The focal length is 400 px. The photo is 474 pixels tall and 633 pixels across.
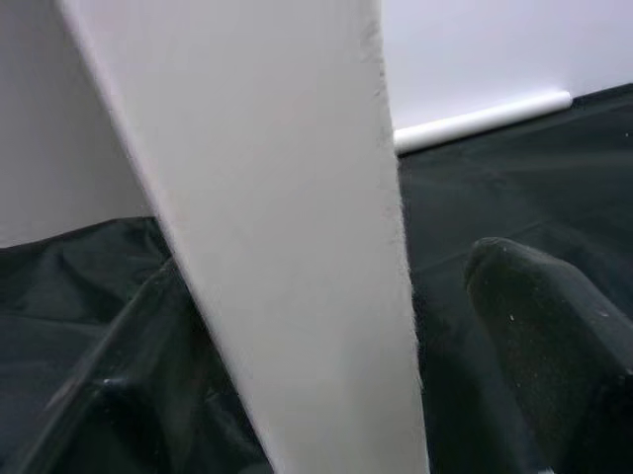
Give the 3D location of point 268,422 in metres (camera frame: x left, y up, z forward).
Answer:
(0.011, -0.038, 0.080)

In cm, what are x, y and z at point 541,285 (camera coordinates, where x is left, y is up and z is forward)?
(-3.8, -0.9, 6.9)

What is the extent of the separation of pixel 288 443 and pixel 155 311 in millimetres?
43

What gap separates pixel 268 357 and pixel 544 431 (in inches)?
1.96

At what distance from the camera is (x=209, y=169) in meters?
0.057

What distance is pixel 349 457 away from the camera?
0.091 m

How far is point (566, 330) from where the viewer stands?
0.063 metres

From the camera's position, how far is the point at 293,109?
5.6cm

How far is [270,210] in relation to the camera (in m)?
0.060

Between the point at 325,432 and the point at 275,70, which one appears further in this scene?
the point at 325,432

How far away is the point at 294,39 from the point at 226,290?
0.039 meters

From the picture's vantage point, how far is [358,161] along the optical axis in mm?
59

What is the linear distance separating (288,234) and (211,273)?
0.014m

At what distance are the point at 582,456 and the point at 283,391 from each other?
5.0 centimetres

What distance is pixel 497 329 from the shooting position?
8.5cm

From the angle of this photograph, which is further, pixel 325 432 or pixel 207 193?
pixel 325 432

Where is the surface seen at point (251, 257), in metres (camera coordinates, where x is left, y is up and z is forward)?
(0.011, -0.003, 0.062)

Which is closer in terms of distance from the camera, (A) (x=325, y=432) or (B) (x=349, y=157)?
(B) (x=349, y=157)

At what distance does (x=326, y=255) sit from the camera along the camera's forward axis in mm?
64

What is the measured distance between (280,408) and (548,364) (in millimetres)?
49

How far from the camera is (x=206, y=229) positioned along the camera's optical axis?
0.198ft
